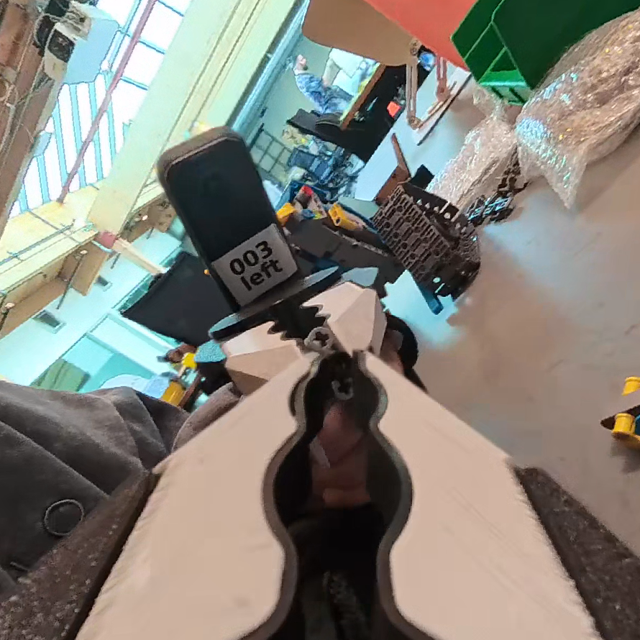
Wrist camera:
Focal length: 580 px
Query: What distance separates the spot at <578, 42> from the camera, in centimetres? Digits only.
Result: 42.7
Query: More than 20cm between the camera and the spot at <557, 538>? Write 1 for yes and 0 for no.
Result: 0
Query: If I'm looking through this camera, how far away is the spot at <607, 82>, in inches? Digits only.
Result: 14.3
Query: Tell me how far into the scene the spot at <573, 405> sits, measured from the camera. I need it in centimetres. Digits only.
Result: 25.2
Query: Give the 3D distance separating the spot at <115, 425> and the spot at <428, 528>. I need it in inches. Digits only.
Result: 14.4
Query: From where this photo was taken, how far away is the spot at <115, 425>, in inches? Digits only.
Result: 15.9
